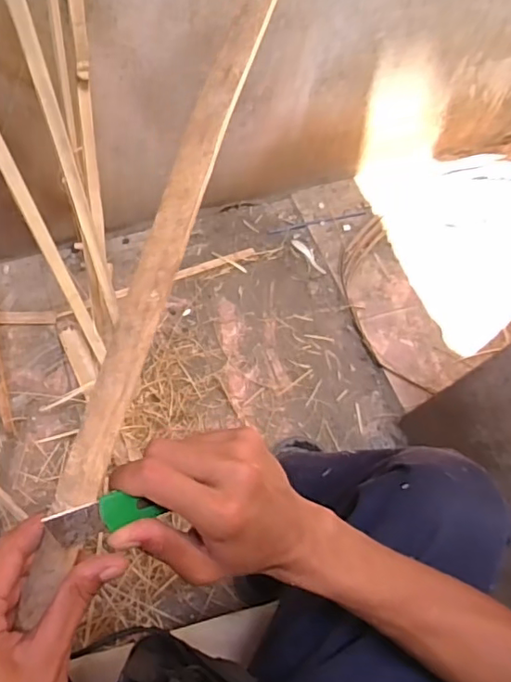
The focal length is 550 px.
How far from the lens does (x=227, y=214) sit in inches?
49.83

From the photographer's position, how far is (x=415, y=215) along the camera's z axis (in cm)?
139.9

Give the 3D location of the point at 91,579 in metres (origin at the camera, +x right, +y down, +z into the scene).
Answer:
(-0.094, 0.132, 0.295)

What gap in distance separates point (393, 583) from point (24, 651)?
25.1cm

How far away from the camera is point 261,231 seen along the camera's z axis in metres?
1.269

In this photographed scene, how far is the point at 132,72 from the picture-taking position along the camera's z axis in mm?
849

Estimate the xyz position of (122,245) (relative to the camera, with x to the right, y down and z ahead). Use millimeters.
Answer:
(-308, -215, 1189)

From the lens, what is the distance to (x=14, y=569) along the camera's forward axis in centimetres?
27.7

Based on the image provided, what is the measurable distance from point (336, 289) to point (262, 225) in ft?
0.731

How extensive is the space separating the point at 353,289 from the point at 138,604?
29.38 inches

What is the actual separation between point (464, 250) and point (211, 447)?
3.871ft

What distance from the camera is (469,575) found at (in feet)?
1.653

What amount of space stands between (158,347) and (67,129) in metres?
0.468

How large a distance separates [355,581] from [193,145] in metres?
0.301

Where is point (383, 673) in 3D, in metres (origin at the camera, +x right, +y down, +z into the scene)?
(0.098, 0.280, 0.506)

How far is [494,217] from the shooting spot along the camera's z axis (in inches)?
54.33

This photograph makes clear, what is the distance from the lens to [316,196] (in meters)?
1.333

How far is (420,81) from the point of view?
116.3 cm
